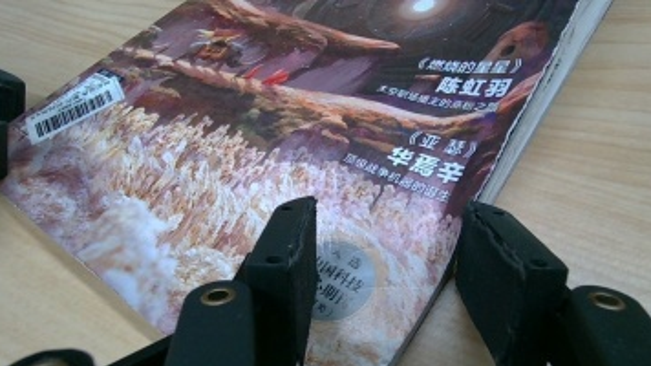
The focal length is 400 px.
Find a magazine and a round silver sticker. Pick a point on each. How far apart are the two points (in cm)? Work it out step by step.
Magazine: at (366, 105), depth ≈ 13.3 cm
Round silver sticker: at (344, 264), depth ≈ 9.8 cm
Offset in the image plane ≈ 5.0 cm
Depth offset = 13.3 - 9.8 = 3.5 cm
Distance = √(offset in the image plane² + depth offset²) = √(5.0² + 3.5²) = 6.1 cm
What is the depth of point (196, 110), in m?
0.15
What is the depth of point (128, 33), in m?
0.21
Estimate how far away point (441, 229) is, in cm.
9.8
